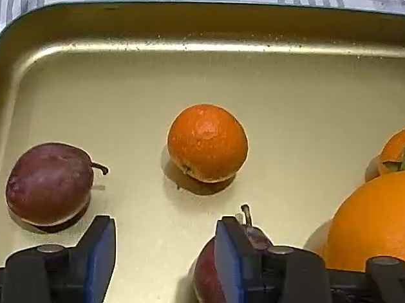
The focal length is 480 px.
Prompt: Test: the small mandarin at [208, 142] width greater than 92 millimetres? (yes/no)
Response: no

